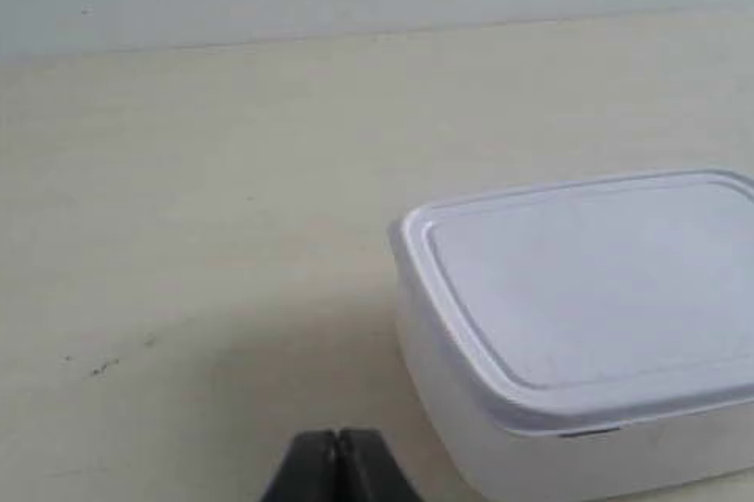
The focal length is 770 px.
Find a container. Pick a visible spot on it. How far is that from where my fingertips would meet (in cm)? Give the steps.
Where the fingertips would meet: pixel (339, 487), depth ≈ 12.0 cm
Container: pixel (620, 327), depth ≈ 28.9 cm
Forward = object depth − fingertip depth = 28.9 − 12.0 = 16.9 cm
Right of the fingertips ≈ 10.7 cm
Down from the fingertips ≈ -1.5 cm
Straight-line distance = √(forward² + right² + down²) = √(16.9² + 10.7² + (-1.5)²) = 20.1 cm
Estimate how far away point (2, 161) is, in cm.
48.8
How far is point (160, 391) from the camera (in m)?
0.34
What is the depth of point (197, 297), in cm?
39.2
